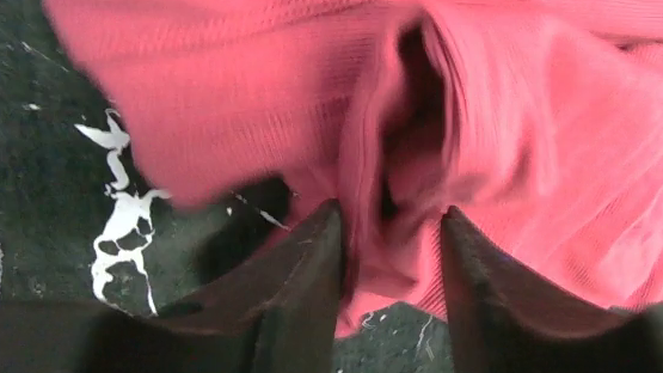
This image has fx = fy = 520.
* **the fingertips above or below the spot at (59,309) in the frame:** above
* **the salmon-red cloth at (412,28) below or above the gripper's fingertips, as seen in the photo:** above
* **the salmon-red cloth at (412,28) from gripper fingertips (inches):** 2.1
